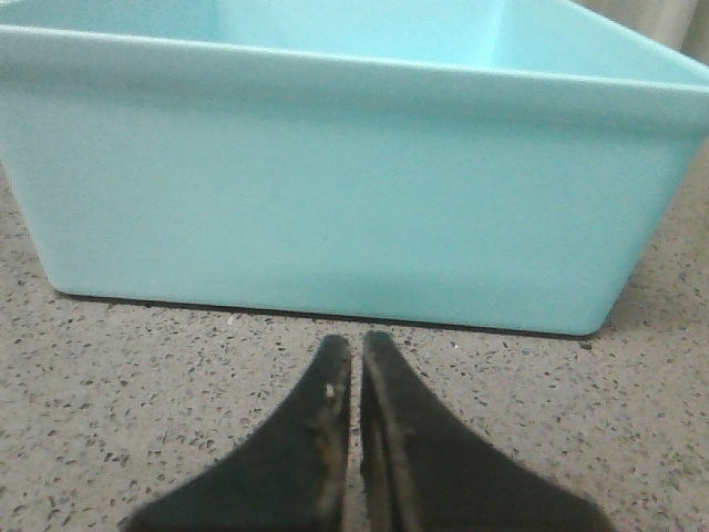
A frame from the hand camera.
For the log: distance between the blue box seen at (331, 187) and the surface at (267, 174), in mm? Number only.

22

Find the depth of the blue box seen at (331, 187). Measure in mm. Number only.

183

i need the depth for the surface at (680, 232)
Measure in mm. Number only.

323

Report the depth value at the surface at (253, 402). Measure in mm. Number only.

182

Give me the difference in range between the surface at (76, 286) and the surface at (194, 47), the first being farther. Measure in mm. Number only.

53

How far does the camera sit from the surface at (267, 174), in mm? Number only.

181

